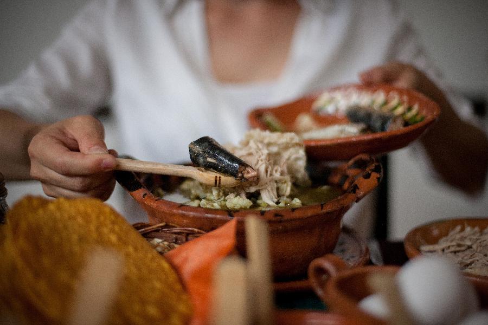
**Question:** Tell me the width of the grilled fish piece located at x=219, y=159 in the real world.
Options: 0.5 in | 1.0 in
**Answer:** 1.0 in

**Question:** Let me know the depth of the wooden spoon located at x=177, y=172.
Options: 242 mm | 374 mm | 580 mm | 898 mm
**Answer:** 580 mm

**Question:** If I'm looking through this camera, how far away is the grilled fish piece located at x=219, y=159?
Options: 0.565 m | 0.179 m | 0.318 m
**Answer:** 0.565 m

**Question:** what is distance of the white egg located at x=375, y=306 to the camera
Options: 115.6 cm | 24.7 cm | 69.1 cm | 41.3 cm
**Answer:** 41.3 cm

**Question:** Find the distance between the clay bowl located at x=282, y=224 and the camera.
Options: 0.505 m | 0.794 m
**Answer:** 0.505 m

